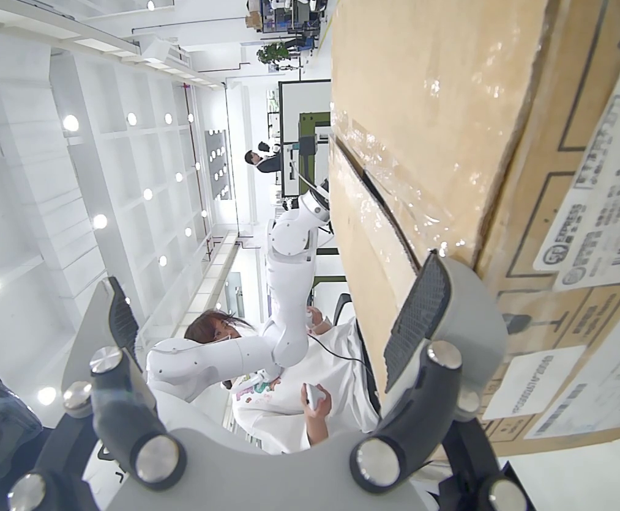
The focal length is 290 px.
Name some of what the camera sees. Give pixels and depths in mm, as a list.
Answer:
- big white gridded ceiling (51, 131): 3811 mm

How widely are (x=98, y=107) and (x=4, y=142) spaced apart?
5.838ft

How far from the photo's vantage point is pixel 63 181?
3.968 m

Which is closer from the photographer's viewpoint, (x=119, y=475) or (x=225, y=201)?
(x=119, y=475)

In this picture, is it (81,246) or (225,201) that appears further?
(225,201)

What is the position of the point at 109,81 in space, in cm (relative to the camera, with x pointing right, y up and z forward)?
(-367.8, 320.7, 485.5)

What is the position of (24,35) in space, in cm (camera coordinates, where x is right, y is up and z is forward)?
(-379.6, 297.2, 323.2)

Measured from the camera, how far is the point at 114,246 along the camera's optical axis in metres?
4.971

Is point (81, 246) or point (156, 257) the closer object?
point (81, 246)

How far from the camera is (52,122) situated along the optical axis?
151.12 inches

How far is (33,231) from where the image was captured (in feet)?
11.951

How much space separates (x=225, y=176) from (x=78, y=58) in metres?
3.724

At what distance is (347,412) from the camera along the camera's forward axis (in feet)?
2.878

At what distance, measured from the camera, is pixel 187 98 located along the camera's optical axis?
23.777 ft

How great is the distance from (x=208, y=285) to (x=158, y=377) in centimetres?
645.9

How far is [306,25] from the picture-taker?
5360 millimetres

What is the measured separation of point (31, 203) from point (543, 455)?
5.286 m

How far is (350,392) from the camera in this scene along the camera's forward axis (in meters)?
0.888
